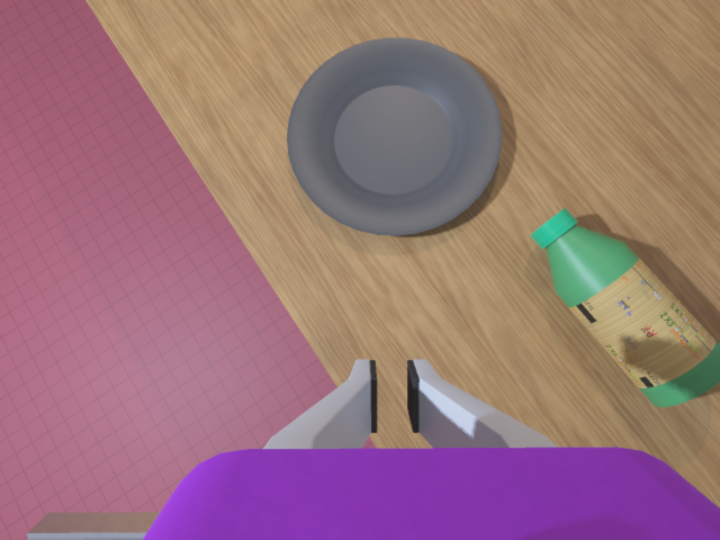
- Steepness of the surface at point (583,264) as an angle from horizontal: 38°
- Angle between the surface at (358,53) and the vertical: 78°
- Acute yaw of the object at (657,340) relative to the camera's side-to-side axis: 53°
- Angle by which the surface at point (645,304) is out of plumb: 88°
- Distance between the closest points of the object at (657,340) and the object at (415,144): 1.9 inches
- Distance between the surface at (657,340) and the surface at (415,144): 8.5 inches
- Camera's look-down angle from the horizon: 78°
